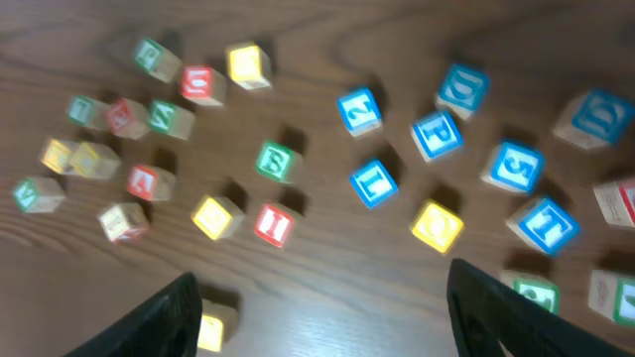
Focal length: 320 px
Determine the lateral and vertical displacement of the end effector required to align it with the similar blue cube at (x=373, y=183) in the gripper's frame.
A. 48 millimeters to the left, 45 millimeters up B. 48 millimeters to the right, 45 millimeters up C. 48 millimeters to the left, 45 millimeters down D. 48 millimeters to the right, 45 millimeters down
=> D. 48 millimeters to the right, 45 millimeters down
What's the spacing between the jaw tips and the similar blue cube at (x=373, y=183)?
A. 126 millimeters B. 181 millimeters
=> B. 181 millimeters
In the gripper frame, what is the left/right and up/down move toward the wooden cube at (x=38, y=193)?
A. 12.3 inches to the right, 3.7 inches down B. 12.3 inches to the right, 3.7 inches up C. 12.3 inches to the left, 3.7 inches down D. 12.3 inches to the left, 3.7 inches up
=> C. 12.3 inches to the left, 3.7 inches down
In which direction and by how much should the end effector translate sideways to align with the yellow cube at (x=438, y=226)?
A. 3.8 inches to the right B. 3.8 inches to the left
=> A. 3.8 inches to the right
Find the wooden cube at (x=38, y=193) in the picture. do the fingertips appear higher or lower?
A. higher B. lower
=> B. lower
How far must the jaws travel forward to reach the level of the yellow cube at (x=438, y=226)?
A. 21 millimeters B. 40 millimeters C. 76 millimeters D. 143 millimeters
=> D. 143 millimeters
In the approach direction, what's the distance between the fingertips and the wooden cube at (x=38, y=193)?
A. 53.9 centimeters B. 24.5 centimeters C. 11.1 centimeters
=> B. 24.5 centimeters
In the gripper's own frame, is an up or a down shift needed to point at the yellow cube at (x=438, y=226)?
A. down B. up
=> A. down
